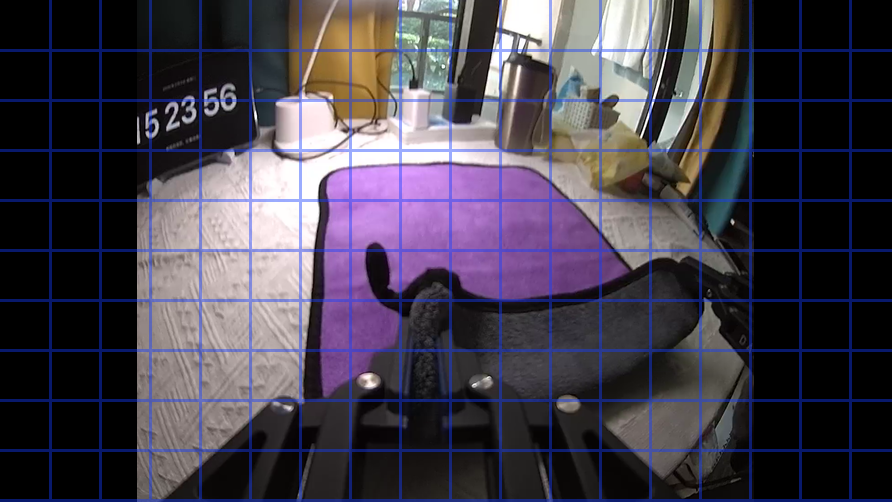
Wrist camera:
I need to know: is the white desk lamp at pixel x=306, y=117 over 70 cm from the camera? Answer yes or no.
no
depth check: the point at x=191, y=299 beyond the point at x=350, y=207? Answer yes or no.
no
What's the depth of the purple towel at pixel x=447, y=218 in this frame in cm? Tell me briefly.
Its depth is about 26.4 cm.
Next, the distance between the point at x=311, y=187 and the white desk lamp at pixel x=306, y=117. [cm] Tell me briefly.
They're about 14.6 cm apart.
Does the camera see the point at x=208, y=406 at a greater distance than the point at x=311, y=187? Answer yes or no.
no
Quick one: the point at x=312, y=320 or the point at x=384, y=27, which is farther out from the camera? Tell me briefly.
The point at x=384, y=27 sits farther back.
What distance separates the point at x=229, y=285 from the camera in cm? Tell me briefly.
Maybe 16.4 cm.
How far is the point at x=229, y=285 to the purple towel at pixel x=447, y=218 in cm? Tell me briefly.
That's roughly 20.0 cm.
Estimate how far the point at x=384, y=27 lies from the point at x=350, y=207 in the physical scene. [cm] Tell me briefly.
The distance is about 31.4 cm.
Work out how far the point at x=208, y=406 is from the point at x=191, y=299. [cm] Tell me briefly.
Close to 9.1 cm.
